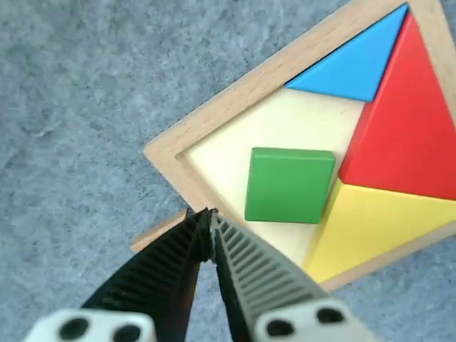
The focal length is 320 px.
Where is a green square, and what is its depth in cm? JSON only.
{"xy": [288, 184], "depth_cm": 14.1}
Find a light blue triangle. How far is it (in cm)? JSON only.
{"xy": [356, 64], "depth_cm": 11.9}
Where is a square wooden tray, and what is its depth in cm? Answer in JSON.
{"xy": [235, 92], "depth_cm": 12.4}
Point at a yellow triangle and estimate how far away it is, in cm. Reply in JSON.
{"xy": [377, 221], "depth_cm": 15.2}
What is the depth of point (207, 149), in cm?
14.2
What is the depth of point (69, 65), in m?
0.128
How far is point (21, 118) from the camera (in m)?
0.138
